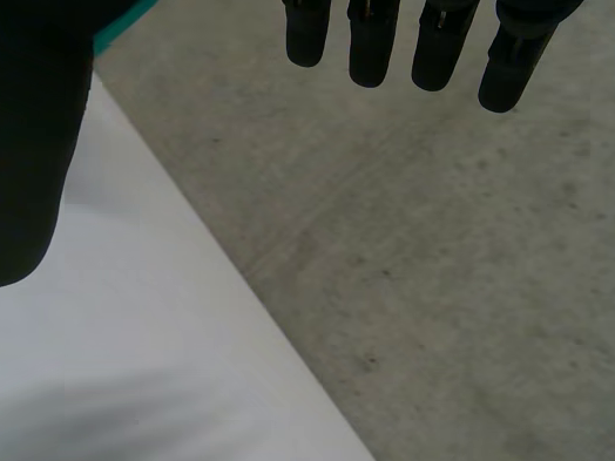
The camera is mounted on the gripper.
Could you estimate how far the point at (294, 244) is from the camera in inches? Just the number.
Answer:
26.8
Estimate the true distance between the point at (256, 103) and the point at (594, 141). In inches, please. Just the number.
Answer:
18.5
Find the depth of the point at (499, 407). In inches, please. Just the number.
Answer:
21.9
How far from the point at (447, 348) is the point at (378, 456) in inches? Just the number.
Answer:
6.6
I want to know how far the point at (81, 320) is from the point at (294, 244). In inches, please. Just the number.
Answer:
13.7
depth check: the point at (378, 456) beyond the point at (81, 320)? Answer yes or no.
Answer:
yes
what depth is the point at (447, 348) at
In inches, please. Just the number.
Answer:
23.1
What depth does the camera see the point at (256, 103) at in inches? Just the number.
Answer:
29.3
